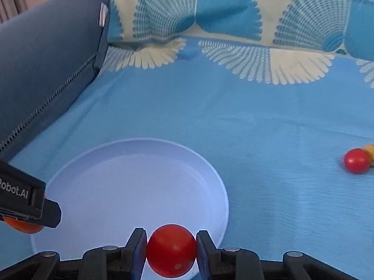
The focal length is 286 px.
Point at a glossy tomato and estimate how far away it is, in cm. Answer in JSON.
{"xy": [171, 251], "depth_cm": 12.8}
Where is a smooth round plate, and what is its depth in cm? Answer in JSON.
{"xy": [133, 173], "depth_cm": 32.1}
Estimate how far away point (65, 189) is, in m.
0.306
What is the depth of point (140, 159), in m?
0.331
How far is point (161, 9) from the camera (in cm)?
50.6
